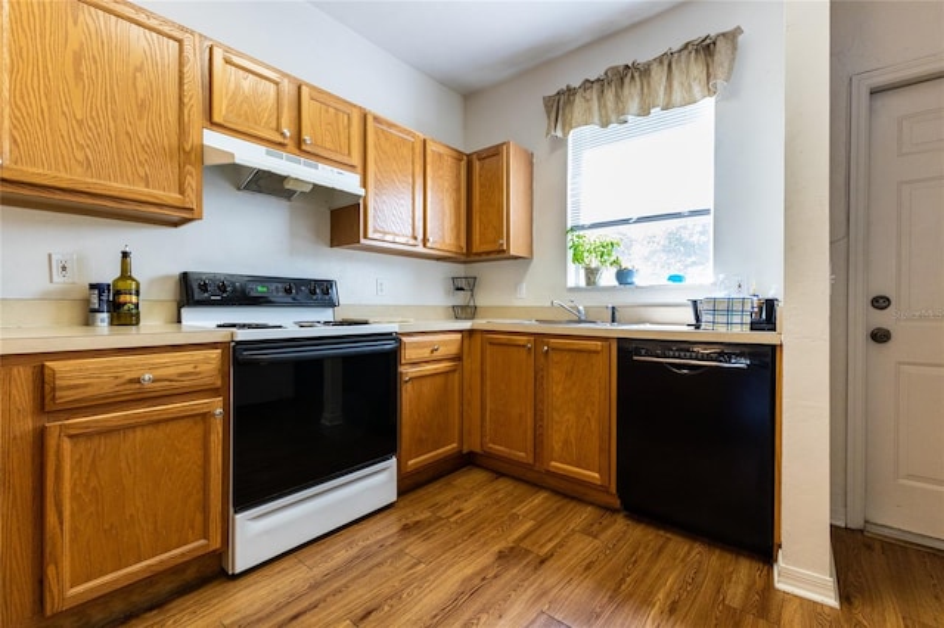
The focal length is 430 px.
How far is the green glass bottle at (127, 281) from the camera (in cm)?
173.7
